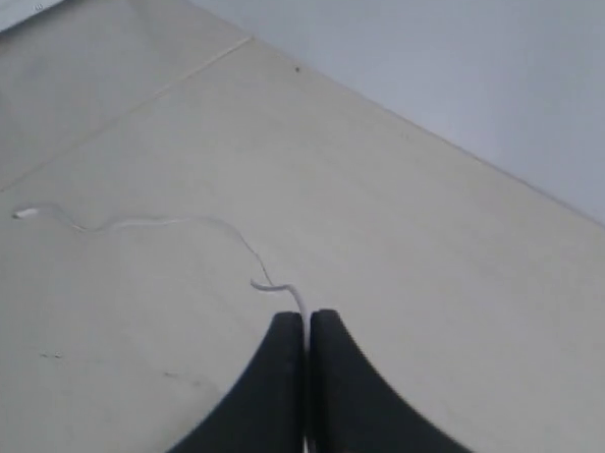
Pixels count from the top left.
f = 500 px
As far as I can tell, the spot at pixel <446, 268> is 17.8 inches from the camera.
As the crow flies, the spot at pixel <173, 16> to the spot at pixel <464, 386> is 27.6 inches.
Measured from the camera, the spot at pixel <374, 407> is 3.1 inches away.
